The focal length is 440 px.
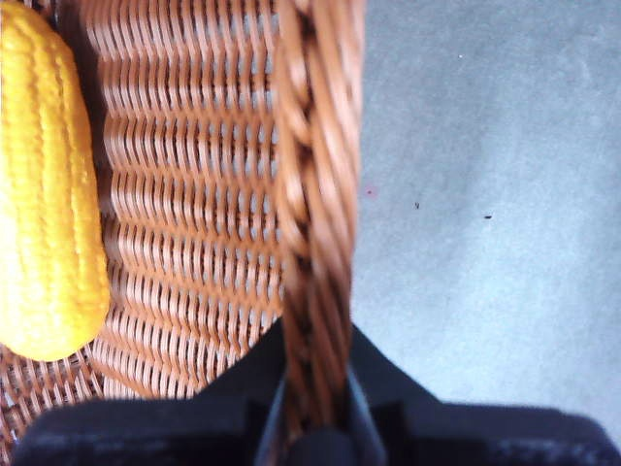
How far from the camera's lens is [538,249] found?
339mm

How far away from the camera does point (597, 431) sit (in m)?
0.057

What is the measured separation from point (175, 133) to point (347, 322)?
4.81 inches

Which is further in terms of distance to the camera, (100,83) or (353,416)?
(100,83)

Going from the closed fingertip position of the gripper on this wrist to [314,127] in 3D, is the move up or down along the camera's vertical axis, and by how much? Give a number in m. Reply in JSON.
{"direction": "up", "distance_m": 0.046}

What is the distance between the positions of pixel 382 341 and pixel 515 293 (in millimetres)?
110

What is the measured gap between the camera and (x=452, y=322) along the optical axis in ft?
1.133

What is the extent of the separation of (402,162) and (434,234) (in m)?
0.061

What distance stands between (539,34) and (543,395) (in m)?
0.278

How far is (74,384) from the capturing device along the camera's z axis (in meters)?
0.232

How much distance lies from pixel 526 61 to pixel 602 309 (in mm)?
200

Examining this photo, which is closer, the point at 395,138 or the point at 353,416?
the point at 353,416

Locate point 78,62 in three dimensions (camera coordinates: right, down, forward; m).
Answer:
(-0.109, -0.077, 0.200)

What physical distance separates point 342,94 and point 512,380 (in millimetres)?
339

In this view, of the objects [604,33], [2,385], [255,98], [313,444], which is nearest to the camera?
[313,444]

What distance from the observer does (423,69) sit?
0.326 m

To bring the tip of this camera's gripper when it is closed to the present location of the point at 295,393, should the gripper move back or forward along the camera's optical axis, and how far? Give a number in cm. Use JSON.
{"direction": "back", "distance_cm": 4.3}

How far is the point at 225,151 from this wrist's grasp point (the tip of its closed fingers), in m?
0.075

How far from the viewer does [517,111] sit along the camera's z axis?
0.329m

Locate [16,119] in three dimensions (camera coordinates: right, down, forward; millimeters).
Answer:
(-120, -45, 175)

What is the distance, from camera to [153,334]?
19.7 centimetres

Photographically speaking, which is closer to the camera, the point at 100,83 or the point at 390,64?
the point at 100,83

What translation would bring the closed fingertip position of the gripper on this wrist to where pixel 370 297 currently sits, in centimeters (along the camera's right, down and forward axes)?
(4.1, 2.6, 21.0)

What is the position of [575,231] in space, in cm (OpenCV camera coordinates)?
(19.8, 0.0, 33.8)

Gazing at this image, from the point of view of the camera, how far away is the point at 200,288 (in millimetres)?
182

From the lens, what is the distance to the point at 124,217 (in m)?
0.196

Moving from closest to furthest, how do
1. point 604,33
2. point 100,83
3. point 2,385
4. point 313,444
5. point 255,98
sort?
point 313,444 → point 255,98 → point 100,83 → point 2,385 → point 604,33
